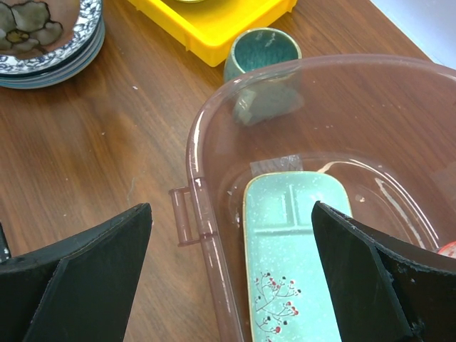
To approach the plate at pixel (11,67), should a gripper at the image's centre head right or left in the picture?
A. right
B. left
B. left

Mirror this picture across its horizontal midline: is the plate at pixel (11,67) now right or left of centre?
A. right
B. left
B. left

